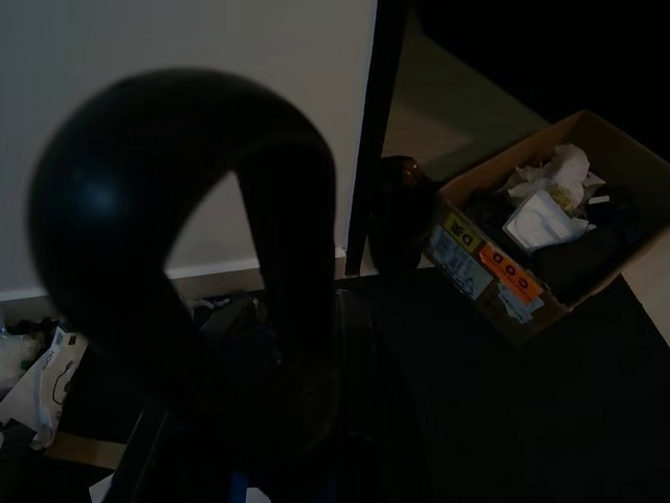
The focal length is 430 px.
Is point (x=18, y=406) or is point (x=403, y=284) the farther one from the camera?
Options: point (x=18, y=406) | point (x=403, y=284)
point (x=403, y=284)
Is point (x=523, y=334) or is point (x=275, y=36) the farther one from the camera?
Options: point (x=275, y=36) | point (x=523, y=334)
point (x=523, y=334)
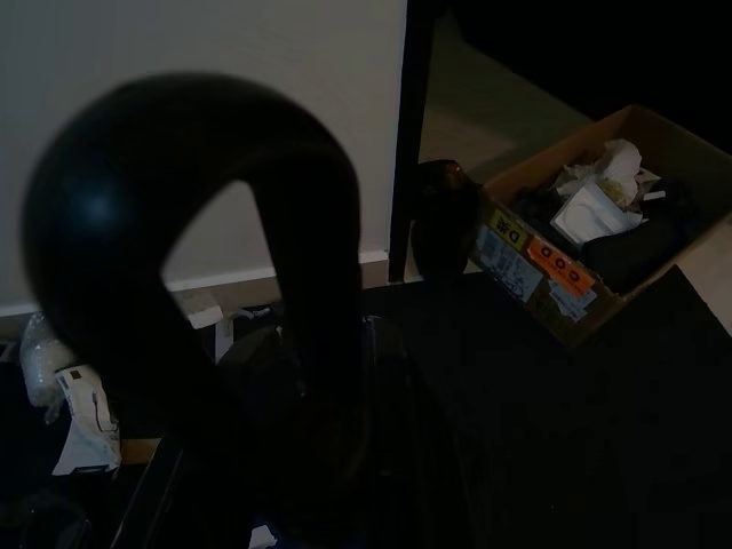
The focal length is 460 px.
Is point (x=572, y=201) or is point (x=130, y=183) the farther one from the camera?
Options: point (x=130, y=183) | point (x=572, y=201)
point (x=572, y=201)
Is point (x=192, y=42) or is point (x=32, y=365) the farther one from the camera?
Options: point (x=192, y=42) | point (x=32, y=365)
point (x=32, y=365)
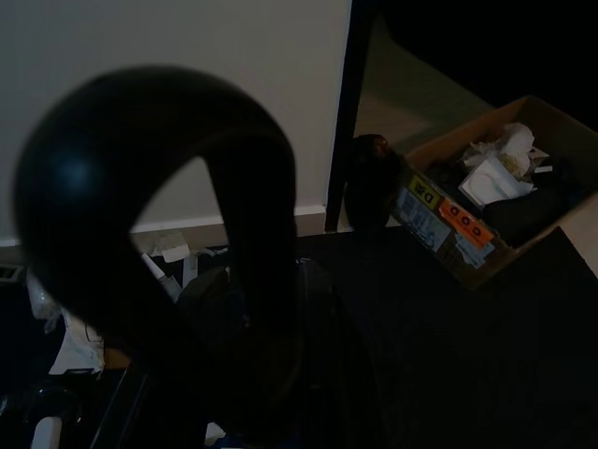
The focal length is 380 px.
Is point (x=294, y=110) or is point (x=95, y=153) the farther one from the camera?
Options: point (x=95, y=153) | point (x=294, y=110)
point (x=294, y=110)
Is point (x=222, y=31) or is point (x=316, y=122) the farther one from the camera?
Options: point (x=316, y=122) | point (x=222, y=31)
point (x=316, y=122)
